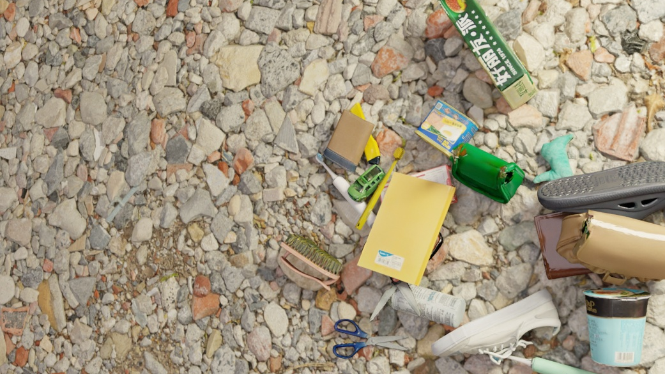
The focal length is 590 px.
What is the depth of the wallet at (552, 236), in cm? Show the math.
Edge pixels: (554, 212), (569, 276)
Real size parallel to the image plane ≈ 12.0 cm
Size in pixels = √((569 - 554)² + (276 - 212)²) = 66 px
Distance = focal length × real size / size in pixels = 590 × 12.0 / 66 = 107.3 cm
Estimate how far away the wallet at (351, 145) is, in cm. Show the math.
Edge pixels: (360, 117), (337, 165)
Real size parallel to the image plane ≈ 11.3 cm
Size in pixels = √((360 - 337)² + (165 - 117)²) = 53 px
Distance = focal length × real size / size in pixels = 590 × 11.3 / 53 = 125.8 cm
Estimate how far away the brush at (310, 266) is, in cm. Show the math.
Edge pixels: (280, 243), (334, 283)
Real size parallel to the image plane ≈ 14.2 cm
Size in pixels = √((334 - 280)² + (283 - 243)²) = 67 px
Distance = focal length × real size / size in pixels = 590 × 14.2 / 67 = 125.0 cm
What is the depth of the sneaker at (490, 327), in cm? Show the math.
Edge pixels: (436, 356), (554, 303)
Real size parallel to the image plane ≈ 23.8 cm
Size in pixels = √((554 - 436)² + (356 - 303)²) = 129 px
Distance = focal length × real size / size in pixels = 590 × 23.8 / 129 = 108.9 cm
